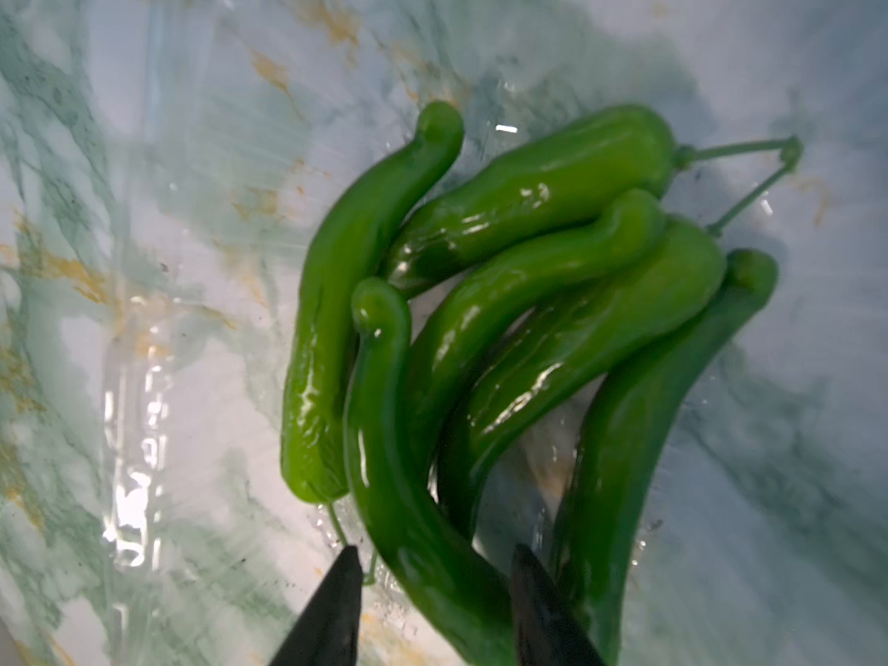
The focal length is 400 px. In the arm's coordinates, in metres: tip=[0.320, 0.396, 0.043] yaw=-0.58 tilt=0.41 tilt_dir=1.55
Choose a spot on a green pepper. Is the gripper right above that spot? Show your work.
Green pepper: pixel (452, 583)
Where the gripper would land: (422, 570)
Gap right in the image ≈ 0.007 m
Gap up in the image ≈ 0.002 m
Image right, in the arm's axes = (cos(yaw), sin(yaw)) = (cos(-0.58), sin(-0.58)) = (0.836, -0.548)
Image up, in the arm's axes = (-sin(yaw), cos(yaw)) = (0.548, 0.836)
Move = gap right × image right + gap up × image up = 0.007 × (0.836, -0.548) + 0.002 × (0.548, 0.836) = (0.007, -0.002) m
Target = tip + move = (0.320, 0.396) + (0.007, -0.002) = (0.327, 0.394) m
Distance to move = √(0.007² + (-0.002)²) = 0.007 m
Lined up (within 0.02 m)? 0.007 < 0.02, so yes
